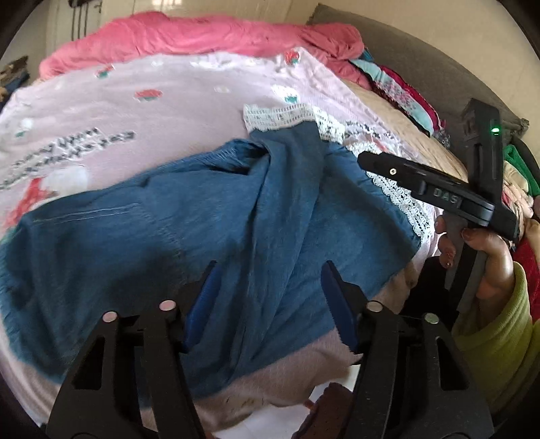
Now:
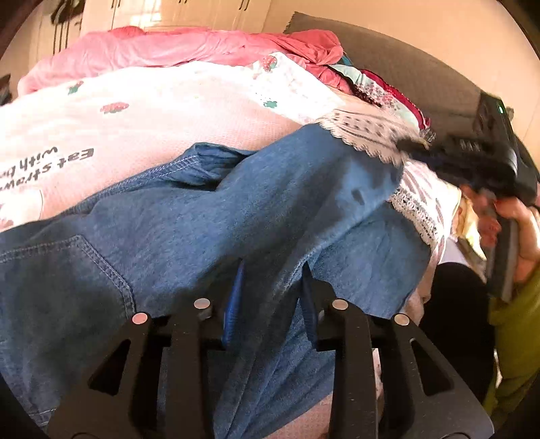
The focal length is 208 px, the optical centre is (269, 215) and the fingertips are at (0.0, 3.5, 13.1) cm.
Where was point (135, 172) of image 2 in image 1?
[177, 157]
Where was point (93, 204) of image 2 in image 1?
[146, 180]
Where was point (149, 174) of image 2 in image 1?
[194, 159]
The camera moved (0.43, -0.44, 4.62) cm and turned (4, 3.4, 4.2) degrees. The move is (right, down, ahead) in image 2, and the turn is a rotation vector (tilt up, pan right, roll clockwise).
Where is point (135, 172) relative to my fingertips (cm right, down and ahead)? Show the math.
Same point in image 1: (177, 157)
Lens distortion: too large to triangulate
Estimated depth: about 17.3 cm
Right of the camera: about -13.4 cm
Down from the camera: about -4.2 cm
Offset = (right, down, depth) - fingertips = (-13.4, -4.2, 17.3) - (0.0, 3.5, 13.1) = (-13.4, -7.7, 4.2) cm
If I closed now, would that point be between the fingertips? no
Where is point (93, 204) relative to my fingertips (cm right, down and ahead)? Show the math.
Same point in image 1: (146, 180)
Lens distortion: too large to triangulate
Estimated depth: about 11.2 cm
Right of the camera: about -13.0 cm
Down from the camera: about -0.8 cm
Offset = (right, down, depth) - fingertips = (-13.0, -0.8, 11.2) - (0.0, 3.5, 13.1) = (-13.0, -4.3, -1.9) cm
If I closed now, would that point be between the fingertips? no
